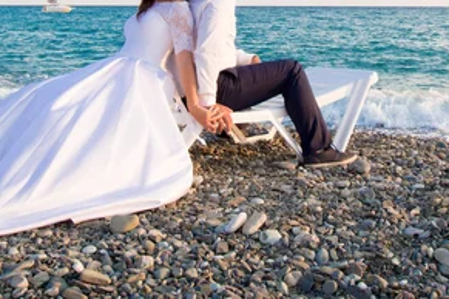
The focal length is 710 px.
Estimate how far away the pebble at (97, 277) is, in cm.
313.1
